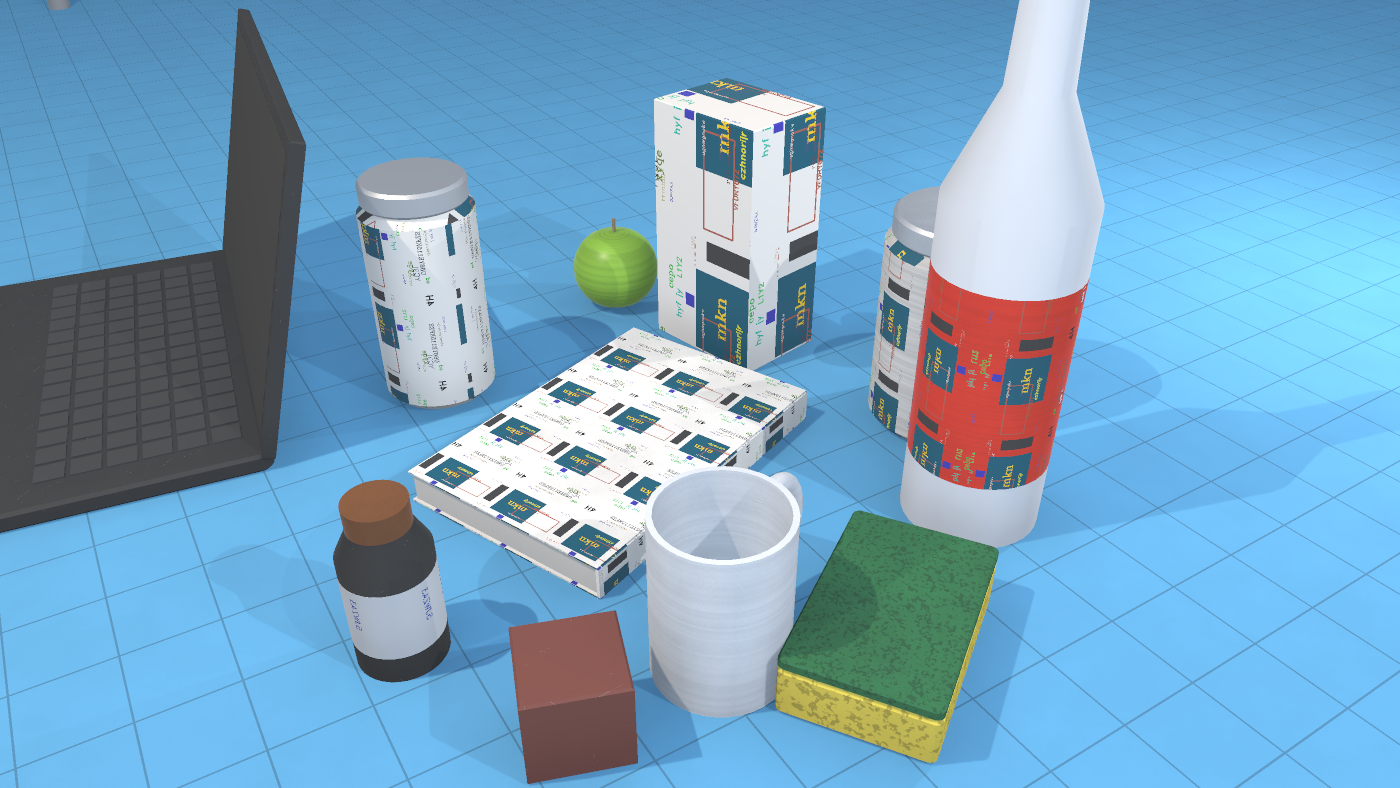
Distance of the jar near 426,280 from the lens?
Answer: 0.638 m
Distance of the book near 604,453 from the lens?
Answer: 0.617 m
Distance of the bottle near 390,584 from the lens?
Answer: 0.469 m
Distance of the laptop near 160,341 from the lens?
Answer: 0.740 m
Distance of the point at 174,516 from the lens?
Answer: 0.602 m
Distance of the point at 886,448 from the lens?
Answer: 0.657 m
